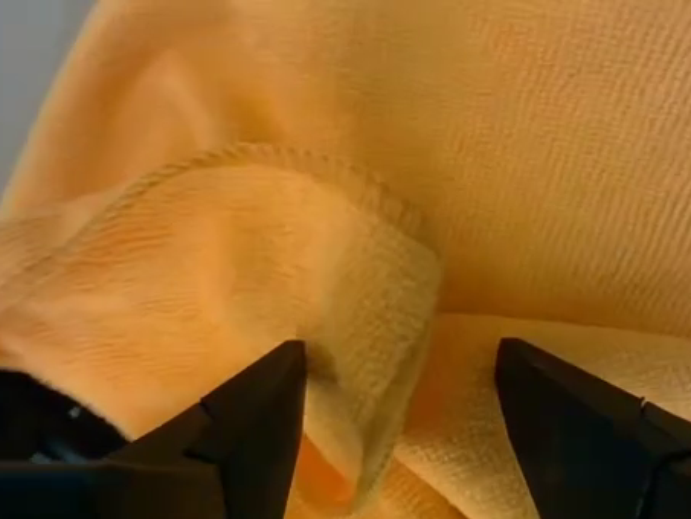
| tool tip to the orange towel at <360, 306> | 1.7 centimetres |
